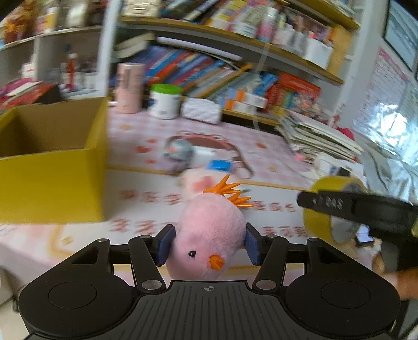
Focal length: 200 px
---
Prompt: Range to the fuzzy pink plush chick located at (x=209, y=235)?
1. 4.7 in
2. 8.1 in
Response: 1. 4.7 in

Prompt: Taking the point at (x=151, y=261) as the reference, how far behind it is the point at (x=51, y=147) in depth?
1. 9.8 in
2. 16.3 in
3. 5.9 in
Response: 1. 9.8 in

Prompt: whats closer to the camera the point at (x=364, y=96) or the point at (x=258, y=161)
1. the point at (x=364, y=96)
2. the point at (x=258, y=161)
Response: 2. the point at (x=258, y=161)

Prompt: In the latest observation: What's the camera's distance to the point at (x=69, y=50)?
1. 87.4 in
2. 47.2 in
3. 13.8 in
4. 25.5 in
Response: 4. 25.5 in

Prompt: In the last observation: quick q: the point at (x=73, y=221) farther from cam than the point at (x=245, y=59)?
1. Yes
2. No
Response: 2. No

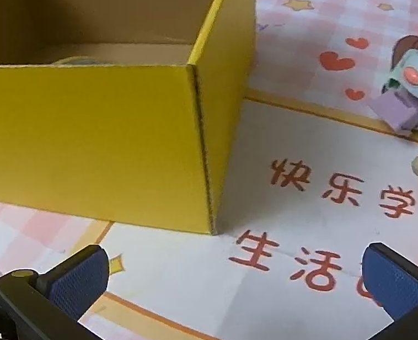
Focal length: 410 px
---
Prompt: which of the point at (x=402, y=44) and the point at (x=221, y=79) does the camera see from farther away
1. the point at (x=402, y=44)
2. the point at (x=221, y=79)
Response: 1. the point at (x=402, y=44)

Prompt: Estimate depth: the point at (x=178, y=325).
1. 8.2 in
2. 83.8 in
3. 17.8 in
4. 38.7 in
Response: 1. 8.2 in

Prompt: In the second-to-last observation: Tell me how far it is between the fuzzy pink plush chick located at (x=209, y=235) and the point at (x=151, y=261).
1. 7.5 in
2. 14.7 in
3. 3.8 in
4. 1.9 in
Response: 4. 1.9 in

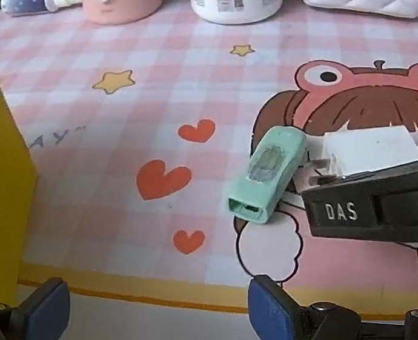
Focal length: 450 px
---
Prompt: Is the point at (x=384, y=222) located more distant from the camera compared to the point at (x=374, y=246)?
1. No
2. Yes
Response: 1. No

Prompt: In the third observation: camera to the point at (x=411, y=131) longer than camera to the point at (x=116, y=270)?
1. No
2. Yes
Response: 2. Yes

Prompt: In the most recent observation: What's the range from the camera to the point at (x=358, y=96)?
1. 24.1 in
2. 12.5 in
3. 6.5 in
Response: 2. 12.5 in

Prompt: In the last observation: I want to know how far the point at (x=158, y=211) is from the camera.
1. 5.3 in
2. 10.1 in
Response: 2. 10.1 in

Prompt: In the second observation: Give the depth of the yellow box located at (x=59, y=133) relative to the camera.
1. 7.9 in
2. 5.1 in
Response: 1. 7.9 in

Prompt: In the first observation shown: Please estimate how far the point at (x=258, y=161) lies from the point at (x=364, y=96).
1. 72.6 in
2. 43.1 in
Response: 2. 43.1 in

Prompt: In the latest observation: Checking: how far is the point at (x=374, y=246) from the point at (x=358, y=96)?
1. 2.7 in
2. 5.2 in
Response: 2. 5.2 in

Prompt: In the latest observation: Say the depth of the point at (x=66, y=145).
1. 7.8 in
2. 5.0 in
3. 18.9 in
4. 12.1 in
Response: 4. 12.1 in

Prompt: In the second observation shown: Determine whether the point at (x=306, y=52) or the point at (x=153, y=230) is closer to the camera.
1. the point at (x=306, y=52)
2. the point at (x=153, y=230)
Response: 2. the point at (x=153, y=230)

